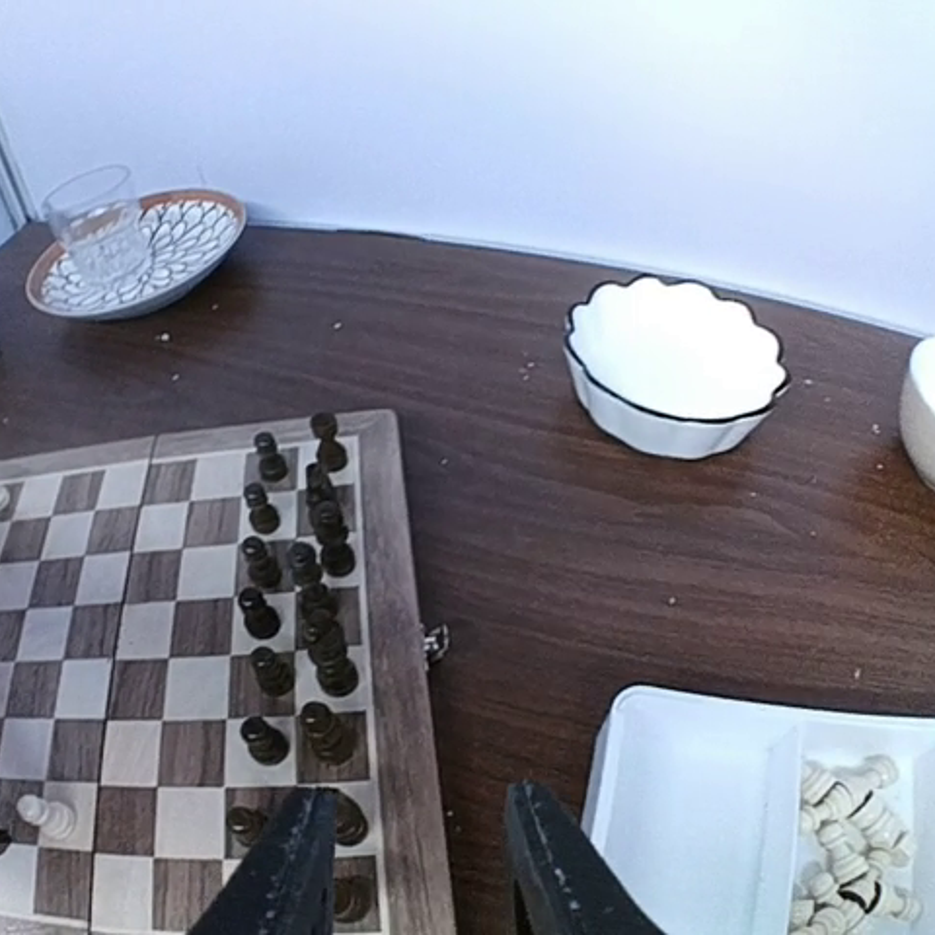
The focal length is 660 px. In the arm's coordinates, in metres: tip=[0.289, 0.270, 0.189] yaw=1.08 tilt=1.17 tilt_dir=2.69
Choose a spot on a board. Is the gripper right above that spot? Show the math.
Board: at (98, 643)
Where the gripper would land: (462, 905)
Gap right in the image ≈ -0.167 m
Gap up in the image ≈ 0.108 m
Image right, in the arm's axes = (cos(yaw), sin(yaw)) = (cos(1.08), sin(1.08)) = (0.471, 0.882)
Image up, in the arm's axes = (-sin(yaw), cos(yaw)) = (-0.882, 0.471)
Move = gap right * image right + gap up * image up = -0.167 * (0.471, 0.882) + 0.108 * (-0.882, 0.471) = (-0.174, -0.096) m
Target = tip + move = (0.289, 0.270) + (-0.174, -0.096) = (0.115, 0.174) m
Distance to move = sqrt((-0.174)^2 + (-0.096)^2) = 0.199 m
Lined up (within 0.02 m)? 0.199 >= 0.02, so no
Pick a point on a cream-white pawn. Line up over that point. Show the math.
Cream-white pawn: at (51, 817)
Where the gripper would land: (462, 905)
Gap right in the image ≈ -0.168 m
Gap up in the image ≈ 0.020 m
Image right, in the arm's axes = (cos(yaw), sin(yaw)) = (cos(1.08), sin(1.08)) = (0.471, 0.882)
Image up, in the arm's axes = (-sin(yaw), cos(yaw)) = (-0.882, 0.471)
Move = gap right * image right + gap up * image up = -0.168 * (0.471, 0.882) + 0.020 * (-0.882, 0.471) = (-0.097, -0.139) m
Target = tip + move = (0.289, 0.270) + (-0.097, -0.139) = (0.192, 0.131) m
Distance to move = sqrt((-0.097)^2 + (-0.139)^2) = 0.169 m
Lined up before the move (within 0.02 m)? 0.169 >= 0.02, so no
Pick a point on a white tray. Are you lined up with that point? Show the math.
White tray: at (692, 799)
Where the gripper would land: (462, 905)
Gap right in the image ≈ 0.100 m
Gap up in the image ≈ 0.034 m
Image right, in the arm's axes = (cos(yaw), sin(yaw)) = (cos(1.08), sin(1.08)) = (0.471, 0.882)
Image up, in the arm's axes = (-sin(yaw), cos(yaw)) = (-0.882, 0.471)
Move = gap right * image right + gap up * image up = 0.100 * (0.471, 0.882) + 0.034 * (-0.882, 0.471) = (0.017, 0.104) m
Target = tip + move = (0.289, 0.270) + (0.017, 0.104) = (0.306, 0.374) m
Distance to move = sqrt(0.017^2 + 0.104^2) = 0.105 m
Lined up (within 0.02 m)? 0.105 >= 0.02, so no
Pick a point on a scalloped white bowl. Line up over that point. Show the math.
Scalloped white bowl: at (678, 374)
Where the gripper would land: (462, 905)
Gap right in the image ≈ 0.157 m
Gap up in the image ≈ 0.292 m
Image right, in the arm's axes = (cos(yaw), sin(yaw)) = (cos(1.08), sin(1.08)) = (0.471, 0.882)
Image up, in the arm's axes = (-sin(yaw), cos(yaw)) = (-0.882, 0.471)
Move = gap right * image right + gap up * image up = 0.157 * (0.471, 0.882) + 0.292 * (-0.882, 0.471) = (-0.184, 0.276) m
Target = tip + move = (0.289, 0.270) + (-0.184, 0.276) = (0.105, 0.546) m
Distance to move = sqrt((-0.184)^2 + 0.276^2) = 0.332 m
Lined up before the move (within 0.02 m)? 0.332 >= 0.02, so no
